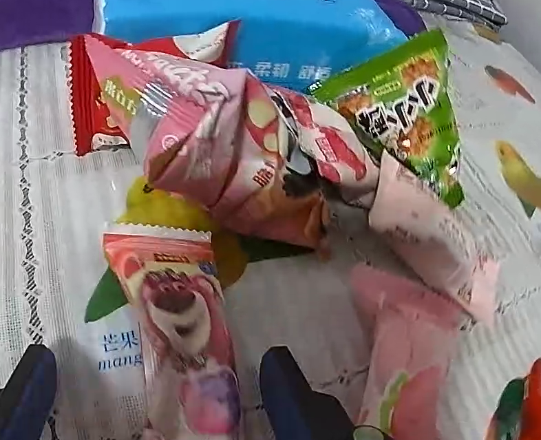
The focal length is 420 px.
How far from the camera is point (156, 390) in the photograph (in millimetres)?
104

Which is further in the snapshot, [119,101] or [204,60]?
[204,60]

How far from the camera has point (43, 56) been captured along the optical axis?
20.5 cm

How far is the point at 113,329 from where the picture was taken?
12.1cm

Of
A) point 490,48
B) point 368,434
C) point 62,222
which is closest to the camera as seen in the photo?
point 368,434

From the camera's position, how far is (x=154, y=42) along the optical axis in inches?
5.79

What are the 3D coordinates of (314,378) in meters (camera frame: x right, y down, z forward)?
(0.016, 0.051, 0.132)

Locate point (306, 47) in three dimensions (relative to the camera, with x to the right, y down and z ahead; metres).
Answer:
(0.020, -0.079, 0.186)

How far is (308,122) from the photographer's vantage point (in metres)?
0.16

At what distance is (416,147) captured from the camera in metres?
0.19

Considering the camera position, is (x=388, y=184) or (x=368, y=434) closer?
(x=368, y=434)

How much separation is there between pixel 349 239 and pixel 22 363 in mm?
129

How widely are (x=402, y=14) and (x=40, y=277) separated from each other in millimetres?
305

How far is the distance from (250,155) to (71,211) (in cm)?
7.2

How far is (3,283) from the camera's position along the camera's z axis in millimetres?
119

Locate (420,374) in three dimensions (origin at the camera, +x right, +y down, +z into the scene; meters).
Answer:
(0.047, 0.044, 0.115)

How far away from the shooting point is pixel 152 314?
10.9 centimetres

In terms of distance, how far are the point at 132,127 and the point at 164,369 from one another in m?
0.07

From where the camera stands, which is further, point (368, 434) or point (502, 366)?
point (502, 366)

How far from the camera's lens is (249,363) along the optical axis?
12.8cm

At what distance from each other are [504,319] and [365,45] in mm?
143

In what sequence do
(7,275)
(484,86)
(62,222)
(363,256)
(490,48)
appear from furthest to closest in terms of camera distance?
(490,48) → (484,86) → (363,256) → (62,222) → (7,275)

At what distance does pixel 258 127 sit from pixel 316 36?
7.9cm
